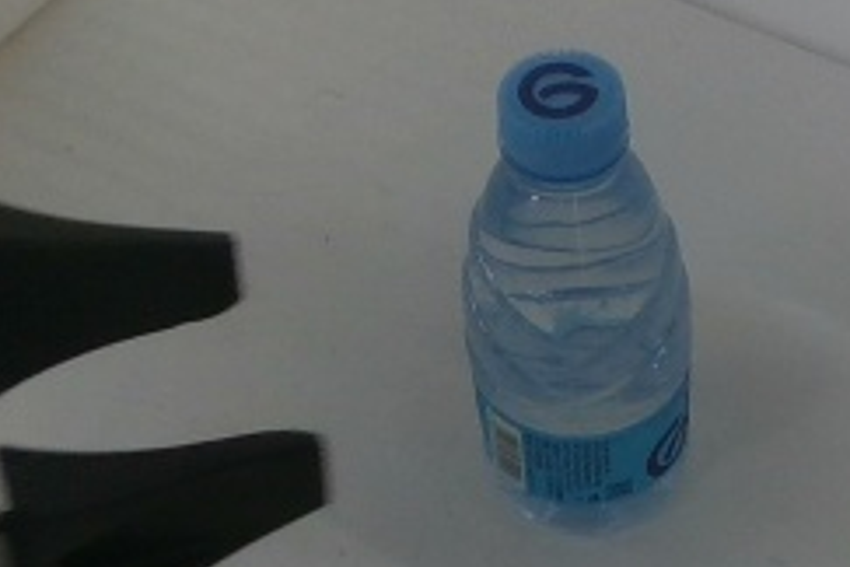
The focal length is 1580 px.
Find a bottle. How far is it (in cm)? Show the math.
Pixel: (575, 281)
Endpoints: (463, 299), (686, 284)
Apparent span = √((686 - 463)² + (299 - 284)²) = 224 px
True span ≈ 6.0 cm
Distance from the camera = focal length · true span / apparent span = 1580 · 6.0 / 224 = 42.3 cm
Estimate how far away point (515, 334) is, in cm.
42.4
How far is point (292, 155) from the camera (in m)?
0.59
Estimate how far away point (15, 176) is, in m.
0.58
